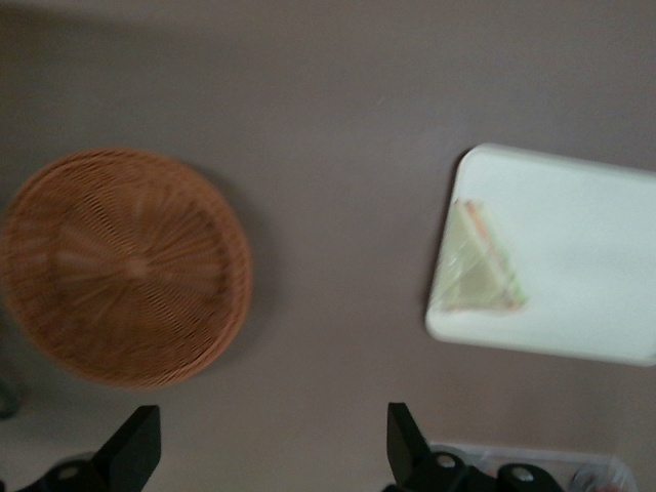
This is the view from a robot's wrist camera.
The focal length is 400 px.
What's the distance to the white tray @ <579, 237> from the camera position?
21.7 inches

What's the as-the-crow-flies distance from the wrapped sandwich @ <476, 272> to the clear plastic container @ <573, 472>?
14.4 inches

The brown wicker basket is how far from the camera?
19.9 inches

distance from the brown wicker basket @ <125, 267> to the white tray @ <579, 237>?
24.1 inches

